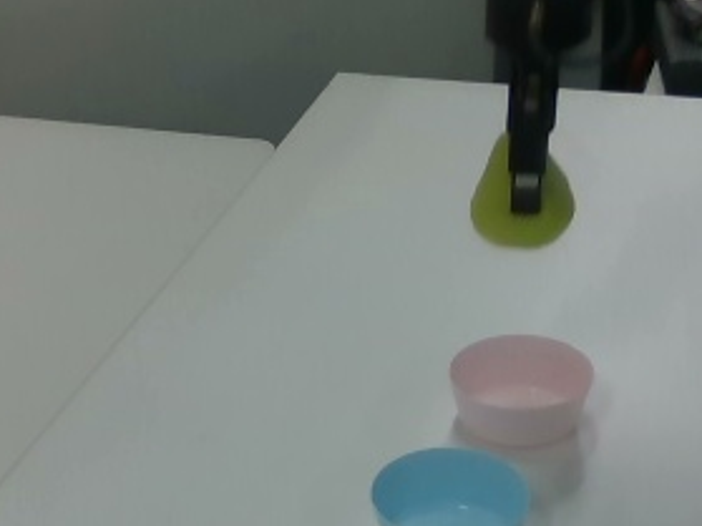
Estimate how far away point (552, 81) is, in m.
1.093
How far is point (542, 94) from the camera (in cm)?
107.7
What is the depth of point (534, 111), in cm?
105.9
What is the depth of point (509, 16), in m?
1.055
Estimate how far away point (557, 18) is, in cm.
104.7
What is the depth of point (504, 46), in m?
1.071
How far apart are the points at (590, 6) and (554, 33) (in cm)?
3.3
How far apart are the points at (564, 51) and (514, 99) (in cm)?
5.3
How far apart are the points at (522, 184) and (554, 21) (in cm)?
12.4
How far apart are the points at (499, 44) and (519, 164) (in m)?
0.085
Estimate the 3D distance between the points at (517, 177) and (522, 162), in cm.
2.5
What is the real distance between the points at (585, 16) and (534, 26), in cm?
3.8
